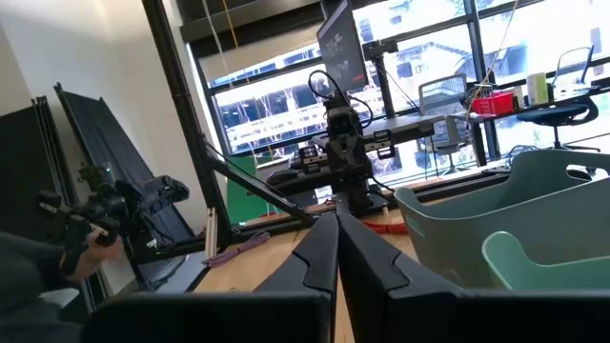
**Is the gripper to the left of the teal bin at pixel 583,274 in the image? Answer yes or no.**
yes

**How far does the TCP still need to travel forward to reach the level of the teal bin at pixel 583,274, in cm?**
13.9

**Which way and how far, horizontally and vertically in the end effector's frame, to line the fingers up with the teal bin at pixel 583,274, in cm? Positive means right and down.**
[24.5, 13.6]

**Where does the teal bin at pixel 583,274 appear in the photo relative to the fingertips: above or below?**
below

